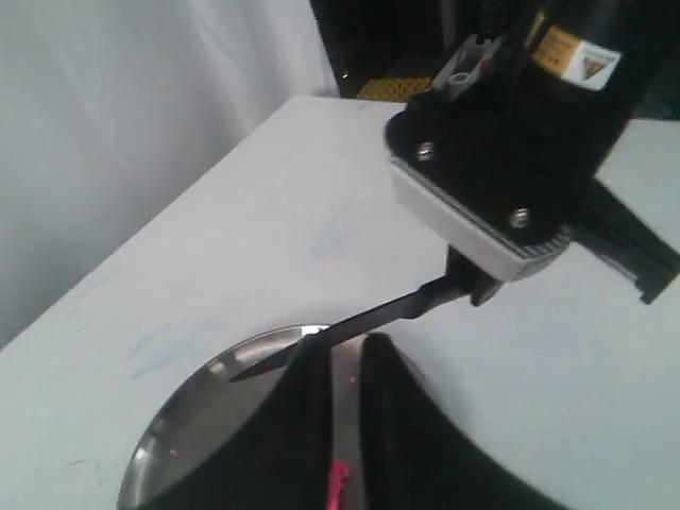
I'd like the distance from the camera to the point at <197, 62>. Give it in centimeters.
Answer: 81.9cm
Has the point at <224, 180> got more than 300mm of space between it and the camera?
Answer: yep
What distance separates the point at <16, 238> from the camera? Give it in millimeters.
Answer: 652mm
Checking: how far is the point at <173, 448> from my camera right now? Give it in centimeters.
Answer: 45.4cm
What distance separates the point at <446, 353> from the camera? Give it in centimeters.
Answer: 47.4cm
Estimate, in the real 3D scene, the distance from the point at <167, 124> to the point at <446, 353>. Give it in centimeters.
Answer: 55.3cm
